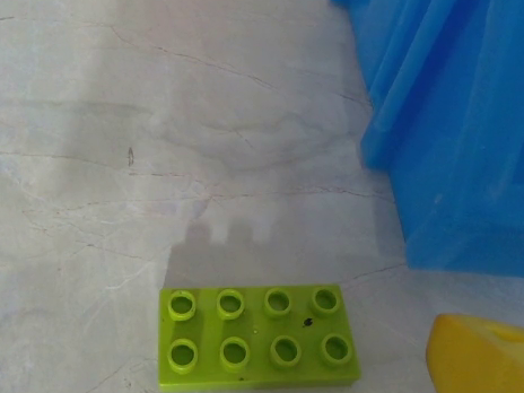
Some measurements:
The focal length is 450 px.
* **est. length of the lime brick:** 6 centimetres
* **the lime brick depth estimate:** 14 centimetres
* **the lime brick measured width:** 3 centimetres
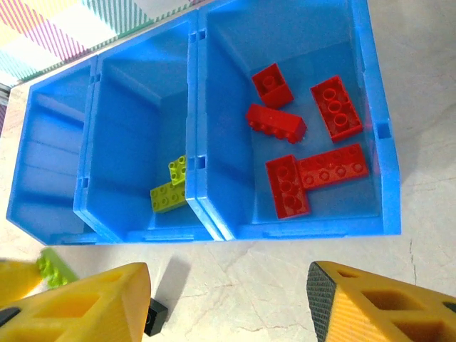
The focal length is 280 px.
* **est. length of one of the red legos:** 6 centimetres
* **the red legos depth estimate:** 29 centimetres
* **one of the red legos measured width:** 3 centimetres
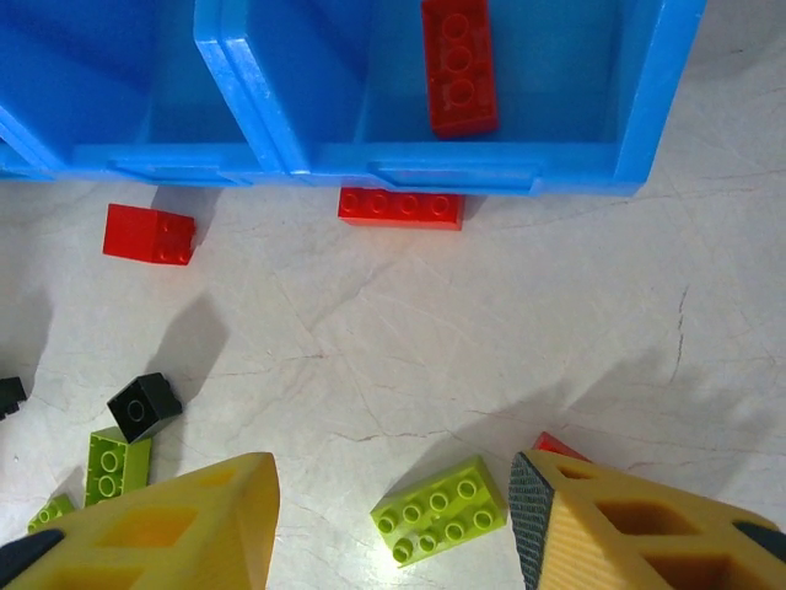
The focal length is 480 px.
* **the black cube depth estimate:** 29 centimetres
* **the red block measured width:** 3 centimetres
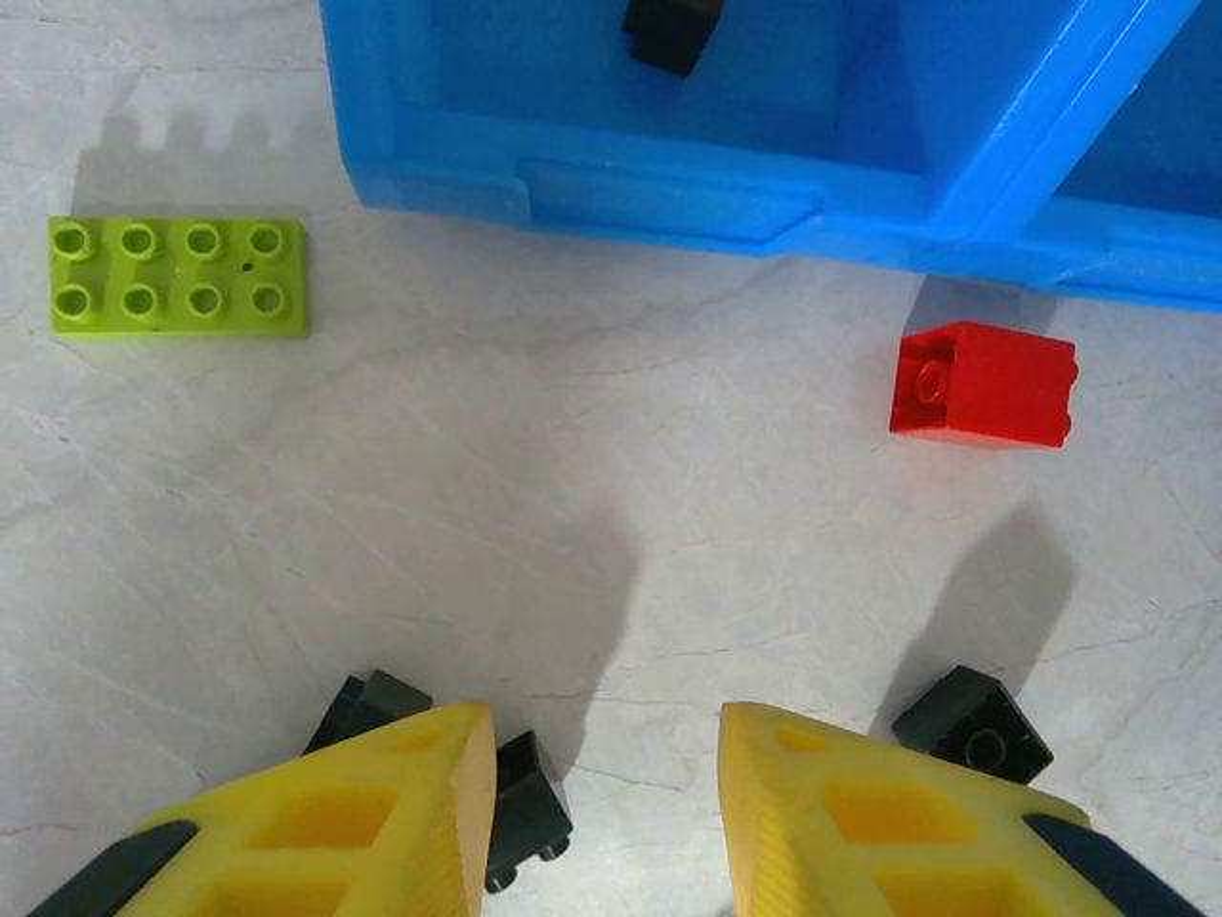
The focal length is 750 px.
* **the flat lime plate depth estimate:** 20 centimetres
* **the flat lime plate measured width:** 3 centimetres
